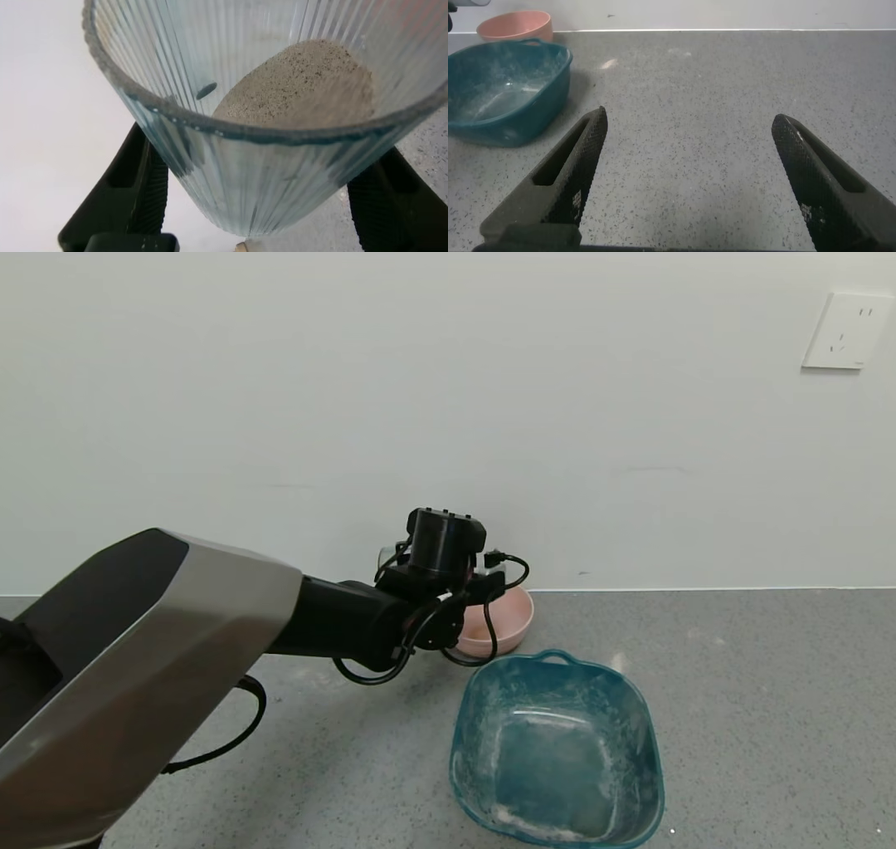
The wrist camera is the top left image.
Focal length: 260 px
Query: I'm trying to figure out if pixel (367, 241) or pixel (57, 95) is closer to the camera. Which?
Result: pixel (367, 241)
Query: Which one is more in the foreground, pixel (103, 191) or pixel (0, 32)?
Result: pixel (103, 191)
Query: Which has more distance from the camera: pixel (10, 11) or pixel (4, 152)?
Result: pixel (4, 152)
Query: depth from camera for pixel (36, 108)
(in cm) Just the number.
Result: 38.6
